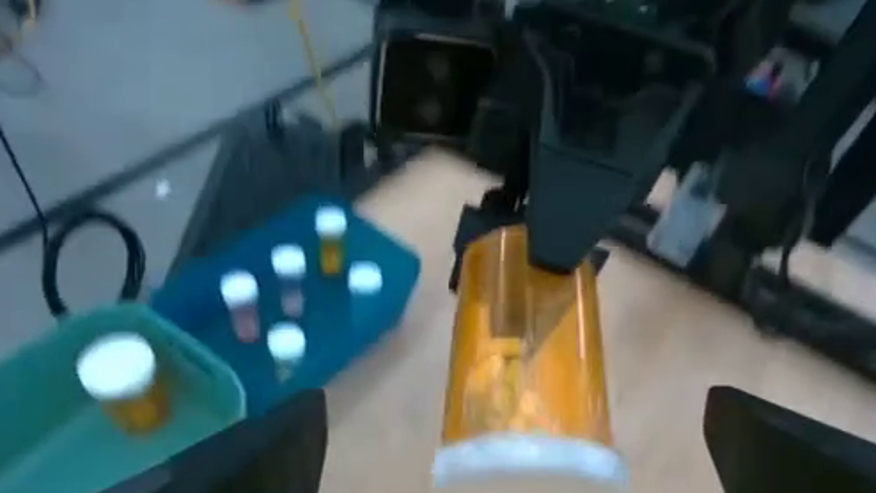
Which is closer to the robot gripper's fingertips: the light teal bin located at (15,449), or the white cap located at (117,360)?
white cap

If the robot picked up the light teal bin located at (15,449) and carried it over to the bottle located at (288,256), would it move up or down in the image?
up

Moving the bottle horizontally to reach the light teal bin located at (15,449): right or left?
left

